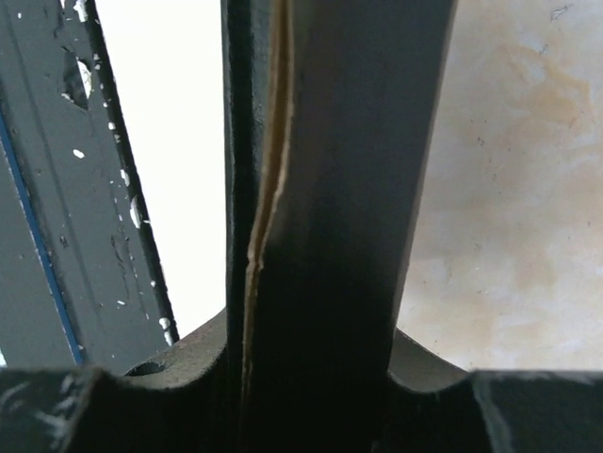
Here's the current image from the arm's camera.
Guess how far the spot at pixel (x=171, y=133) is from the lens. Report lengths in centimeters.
18.4 centimeters, roughly.
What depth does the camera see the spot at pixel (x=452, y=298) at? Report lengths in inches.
It's 6.7 inches away.
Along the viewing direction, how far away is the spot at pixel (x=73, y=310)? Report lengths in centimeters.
Close to 22.6 centimeters.
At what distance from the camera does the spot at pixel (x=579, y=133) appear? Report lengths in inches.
About 5.5 inches.
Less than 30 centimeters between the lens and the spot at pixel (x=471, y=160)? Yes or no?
Yes
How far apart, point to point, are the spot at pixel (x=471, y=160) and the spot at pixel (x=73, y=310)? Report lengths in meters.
approx 0.216 meters
